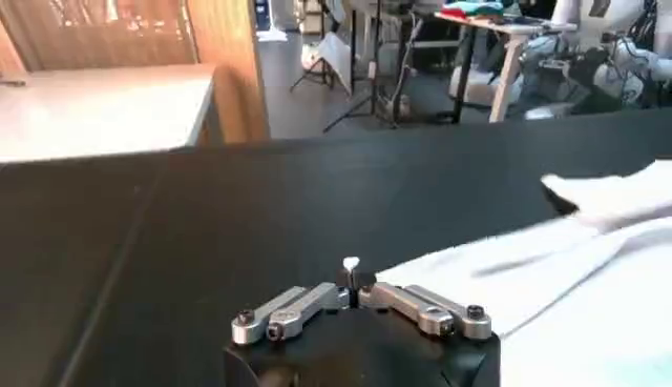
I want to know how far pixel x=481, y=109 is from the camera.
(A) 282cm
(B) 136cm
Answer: (A) 282cm
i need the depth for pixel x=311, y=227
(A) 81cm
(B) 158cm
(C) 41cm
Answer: (C) 41cm
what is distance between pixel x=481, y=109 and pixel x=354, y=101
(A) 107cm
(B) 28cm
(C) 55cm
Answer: (A) 107cm
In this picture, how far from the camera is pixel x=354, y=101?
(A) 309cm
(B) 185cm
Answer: (A) 309cm
